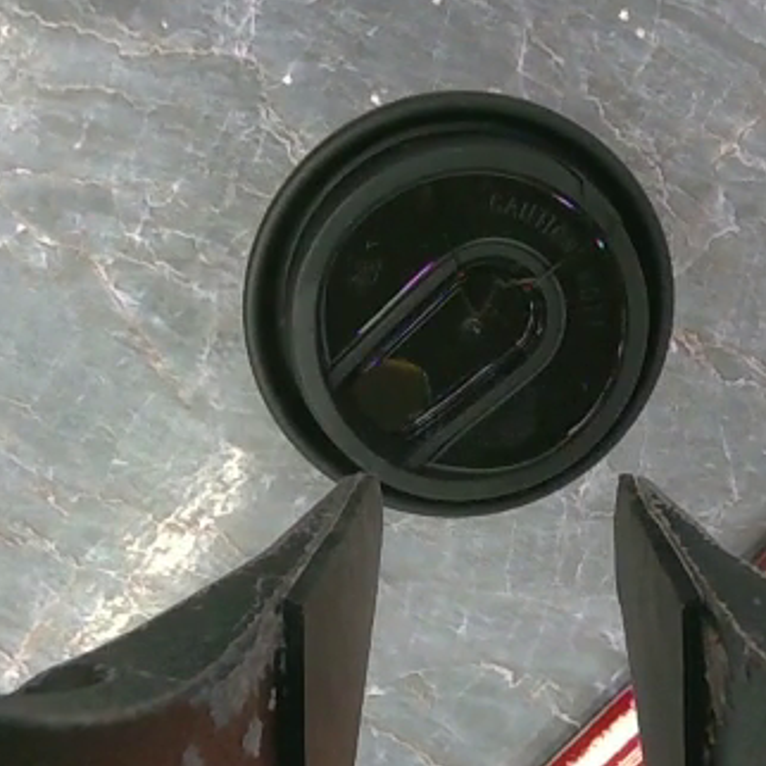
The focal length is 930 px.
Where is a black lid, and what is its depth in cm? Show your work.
Position in the image: (457, 284)
Opposite edges: (246, 303), (669, 303)
Span in the image = 669 - 246 = 423 px
True span ≈ 8.5 cm
Depth = focal length · true span / span in the image = 930 · 8.5 / 423 = 18.7 cm
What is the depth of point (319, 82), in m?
0.264
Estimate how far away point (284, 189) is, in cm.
18.0
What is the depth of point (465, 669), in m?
0.314
